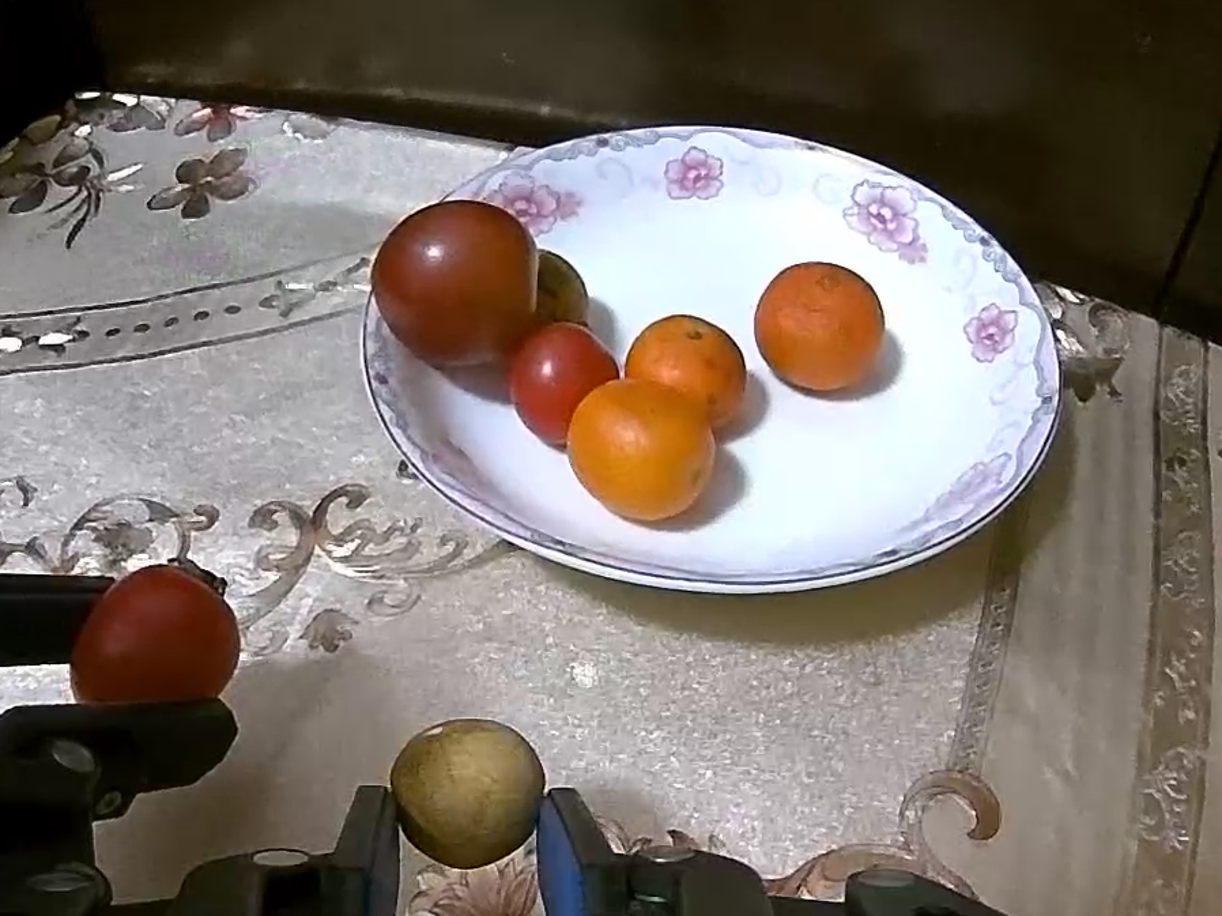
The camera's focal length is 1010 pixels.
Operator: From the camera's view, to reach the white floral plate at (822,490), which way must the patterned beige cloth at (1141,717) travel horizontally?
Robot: Left
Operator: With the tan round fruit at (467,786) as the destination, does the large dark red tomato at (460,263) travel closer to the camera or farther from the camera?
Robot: Closer
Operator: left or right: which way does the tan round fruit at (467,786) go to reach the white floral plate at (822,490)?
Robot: Right
